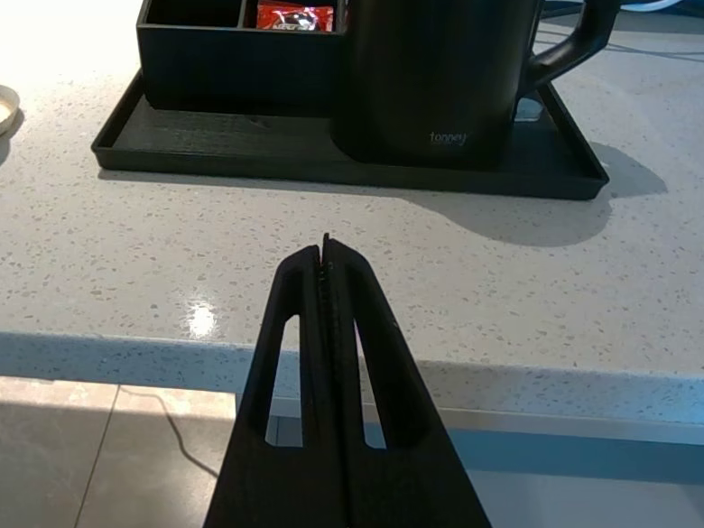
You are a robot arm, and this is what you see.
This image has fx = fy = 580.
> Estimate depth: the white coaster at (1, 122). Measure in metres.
around 0.400 metres
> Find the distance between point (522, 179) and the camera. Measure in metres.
around 0.408 metres
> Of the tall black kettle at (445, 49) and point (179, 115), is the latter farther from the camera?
yes
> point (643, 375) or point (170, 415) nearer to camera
point (643, 375)
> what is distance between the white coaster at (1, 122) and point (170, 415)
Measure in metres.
around 0.971 metres
